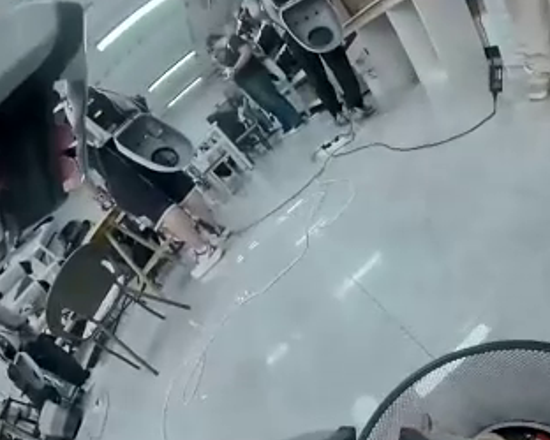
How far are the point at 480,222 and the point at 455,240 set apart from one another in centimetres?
8.2

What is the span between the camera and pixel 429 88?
5.685 feet

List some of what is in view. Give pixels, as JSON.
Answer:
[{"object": "trash bin", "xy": [513, 384]}]

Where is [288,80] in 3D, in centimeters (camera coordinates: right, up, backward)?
(9.4, 209.5, -408.6)

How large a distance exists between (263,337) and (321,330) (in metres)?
0.248

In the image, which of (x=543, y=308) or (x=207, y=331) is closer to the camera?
(x=543, y=308)

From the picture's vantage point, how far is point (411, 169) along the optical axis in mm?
953

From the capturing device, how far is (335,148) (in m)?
1.791

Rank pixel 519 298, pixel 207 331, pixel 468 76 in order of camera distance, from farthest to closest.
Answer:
pixel 468 76
pixel 207 331
pixel 519 298

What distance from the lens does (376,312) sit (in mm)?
559

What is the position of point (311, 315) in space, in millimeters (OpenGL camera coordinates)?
(92, -268, -721)

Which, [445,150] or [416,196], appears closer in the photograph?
[416,196]

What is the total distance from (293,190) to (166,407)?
1343 mm

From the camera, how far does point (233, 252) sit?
1.668 m

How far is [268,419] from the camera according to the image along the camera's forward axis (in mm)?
551

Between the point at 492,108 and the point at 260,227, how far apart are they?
136.2cm

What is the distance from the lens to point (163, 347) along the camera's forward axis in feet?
4.779

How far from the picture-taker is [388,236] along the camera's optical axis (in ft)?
2.421
